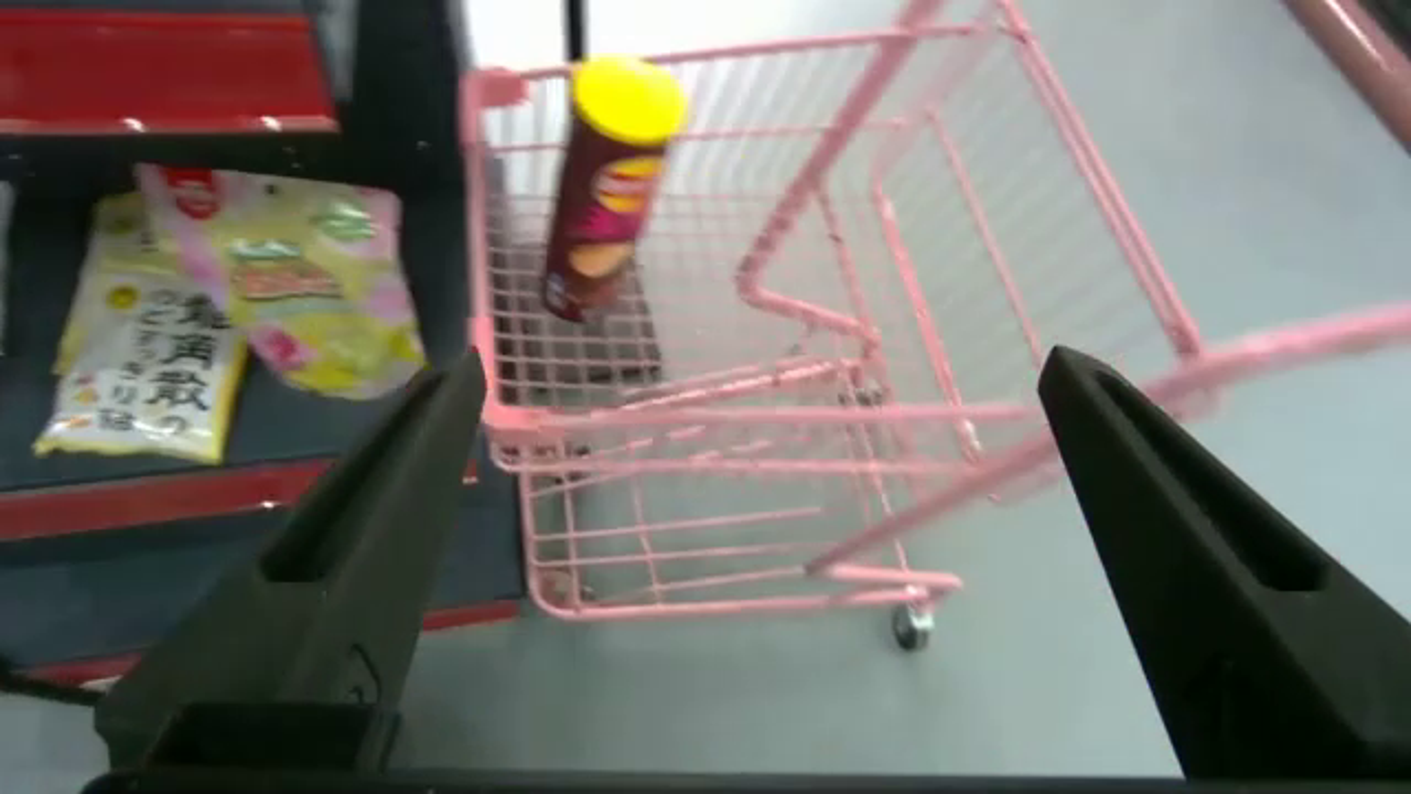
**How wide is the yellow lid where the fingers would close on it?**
0.067 m

